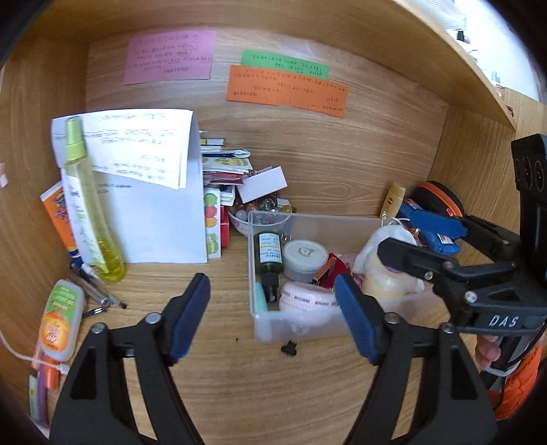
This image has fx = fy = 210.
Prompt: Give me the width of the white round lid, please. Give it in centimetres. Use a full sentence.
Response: Side to side, the width of the white round lid is about 6.3 cm.

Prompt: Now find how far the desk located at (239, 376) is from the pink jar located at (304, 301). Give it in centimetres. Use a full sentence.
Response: The segment joining the pink jar and the desk has a length of 10.4 cm.

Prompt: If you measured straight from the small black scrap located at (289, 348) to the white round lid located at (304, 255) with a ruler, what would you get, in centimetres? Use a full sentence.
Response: The vector from the small black scrap to the white round lid has a length of 12.7 cm.

